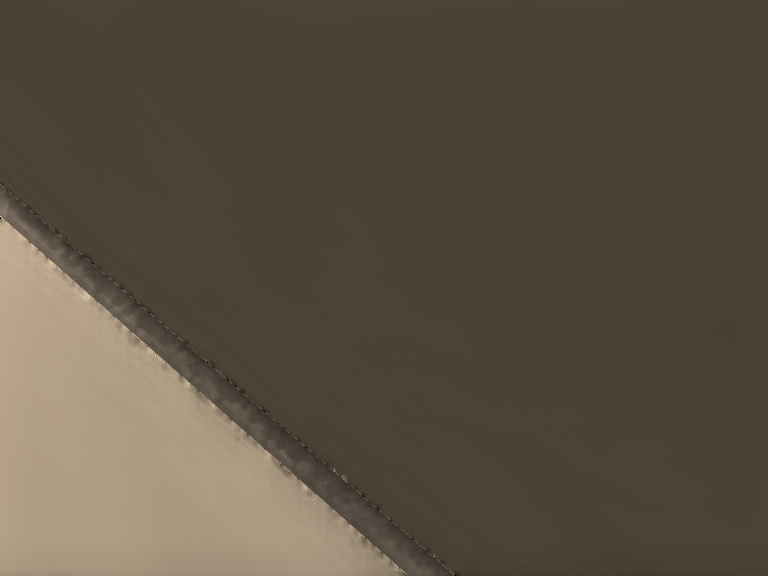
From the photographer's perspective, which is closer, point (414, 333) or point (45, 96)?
point (414, 333)

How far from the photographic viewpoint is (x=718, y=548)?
18.8 centimetres

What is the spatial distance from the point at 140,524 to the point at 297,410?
34.49 inches

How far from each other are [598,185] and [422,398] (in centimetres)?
22.3

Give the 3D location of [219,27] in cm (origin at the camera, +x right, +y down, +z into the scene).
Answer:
(-5.2, -8.3, 14.7)

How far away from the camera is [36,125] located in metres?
0.470

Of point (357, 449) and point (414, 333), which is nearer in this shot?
point (414, 333)

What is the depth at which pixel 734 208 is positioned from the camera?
0.280ft

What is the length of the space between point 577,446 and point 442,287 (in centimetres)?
9.8

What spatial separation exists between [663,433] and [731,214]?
96mm

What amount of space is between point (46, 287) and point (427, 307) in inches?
11.07

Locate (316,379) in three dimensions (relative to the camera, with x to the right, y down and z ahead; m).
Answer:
(-0.074, 0.100, 0.506)

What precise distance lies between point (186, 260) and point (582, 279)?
0.445 meters

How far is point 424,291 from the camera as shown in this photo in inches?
7.44

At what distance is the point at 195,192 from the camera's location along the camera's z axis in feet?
0.953

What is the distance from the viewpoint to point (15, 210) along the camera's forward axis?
199.8 cm

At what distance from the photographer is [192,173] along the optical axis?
0.877 ft

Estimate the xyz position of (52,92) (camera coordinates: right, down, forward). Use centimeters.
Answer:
(-24.1, -14.2, 33.5)

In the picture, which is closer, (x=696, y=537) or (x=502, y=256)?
(x=502, y=256)

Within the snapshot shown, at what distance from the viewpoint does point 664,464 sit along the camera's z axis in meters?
0.168

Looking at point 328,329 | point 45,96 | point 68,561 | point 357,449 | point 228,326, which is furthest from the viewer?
point 357,449

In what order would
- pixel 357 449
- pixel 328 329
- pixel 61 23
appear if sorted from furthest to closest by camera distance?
1. pixel 357 449
2. pixel 328 329
3. pixel 61 23

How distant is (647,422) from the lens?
0.155m
